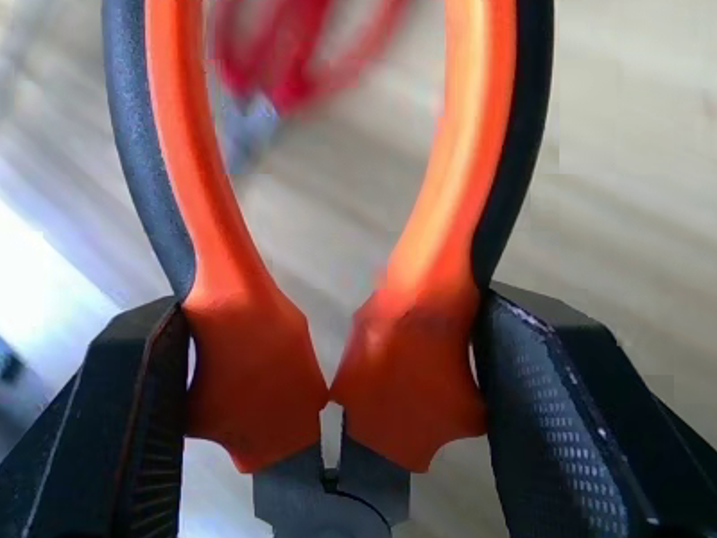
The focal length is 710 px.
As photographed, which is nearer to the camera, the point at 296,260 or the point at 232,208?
the point at 232,208

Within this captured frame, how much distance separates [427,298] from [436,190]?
1.3cm

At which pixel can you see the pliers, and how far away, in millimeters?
(259,361), 88 millimeters

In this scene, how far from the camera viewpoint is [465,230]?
0.280 ft

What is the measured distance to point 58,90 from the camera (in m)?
0.331

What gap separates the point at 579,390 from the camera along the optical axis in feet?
0.236

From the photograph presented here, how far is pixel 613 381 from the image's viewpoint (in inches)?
2.86

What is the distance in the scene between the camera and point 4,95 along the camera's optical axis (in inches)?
13.77

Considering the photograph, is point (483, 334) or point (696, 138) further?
point (696, 138)

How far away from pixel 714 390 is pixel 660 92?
0.086 meters

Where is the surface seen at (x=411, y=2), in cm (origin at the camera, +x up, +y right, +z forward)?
(9.8, 1.9, 26.3)

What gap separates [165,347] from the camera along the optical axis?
0.266 ft

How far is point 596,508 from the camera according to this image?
6.7cm

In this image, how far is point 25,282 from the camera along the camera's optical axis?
31.7 cm

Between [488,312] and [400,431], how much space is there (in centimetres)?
1.9

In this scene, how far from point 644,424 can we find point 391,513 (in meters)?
0.042

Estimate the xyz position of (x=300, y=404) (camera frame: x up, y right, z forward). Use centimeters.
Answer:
(-1.7, -0.7, 9.1)

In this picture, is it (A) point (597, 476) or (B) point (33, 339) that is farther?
(B) point (33, 339)
